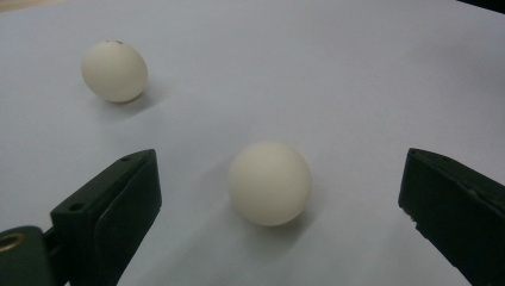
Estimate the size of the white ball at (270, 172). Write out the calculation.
Physical size ≈ 3.7 cm
Edges: (270, 142), (270, 225)
Size in pixels = 225 − 142 = 83 px
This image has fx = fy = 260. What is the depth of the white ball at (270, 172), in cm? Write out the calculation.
Depth = focal length × physical size ÷ size in pixels = 260 × 3.7 ÷ 83 = 11.6 cm
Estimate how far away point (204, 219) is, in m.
0.13
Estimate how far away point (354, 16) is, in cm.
31.6
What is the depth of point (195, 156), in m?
0.16
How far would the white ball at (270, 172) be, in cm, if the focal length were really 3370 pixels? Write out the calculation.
Depth = focal length × physical size ÷ size in pixels = 3370 × 3.7 ÷ 83 = 150.2 cm
